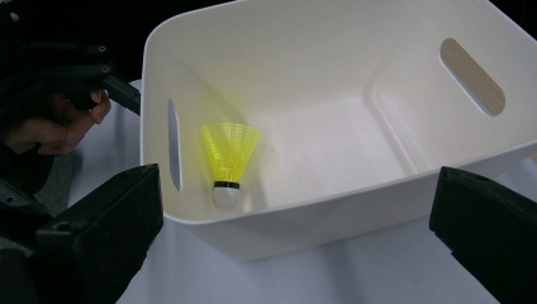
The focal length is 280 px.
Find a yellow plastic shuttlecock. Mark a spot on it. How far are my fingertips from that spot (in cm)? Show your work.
Where the fingertips would meet: pixel (289, 168), depth: about 11.2 cm
Yellow plastic shuttlecock: pixel (229, 138), depth: about 27.1 cm
Ahead = object depth - fingertip depth = 27.1 - 11.2 = 15.9 cm
Right of the fingertips: about -4.6 cm
Down from the fingertips: about -1.9 cm
Straight-line distance = sqrt(ahead^2 + right^2 + down^2) = sqrt(15.9^2 + (-4.6)^2 + (-1.9)^2) = 16.7 cm
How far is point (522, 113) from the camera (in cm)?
19.2
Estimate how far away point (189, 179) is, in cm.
22.2
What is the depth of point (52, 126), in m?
0.236
